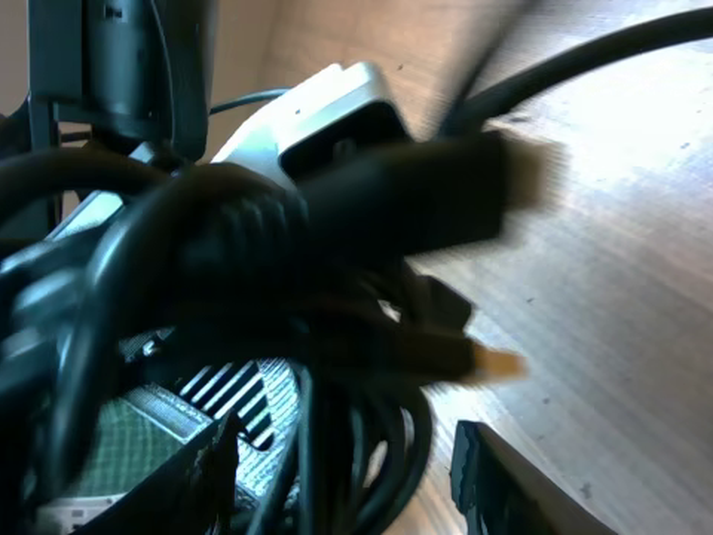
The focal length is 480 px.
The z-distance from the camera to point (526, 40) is 13.1 inches.
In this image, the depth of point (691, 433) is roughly 9.0 inches.
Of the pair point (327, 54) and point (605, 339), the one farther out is point (327, 54).
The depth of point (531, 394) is 11.9 inches.
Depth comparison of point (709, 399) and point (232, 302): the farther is point (709, 399).
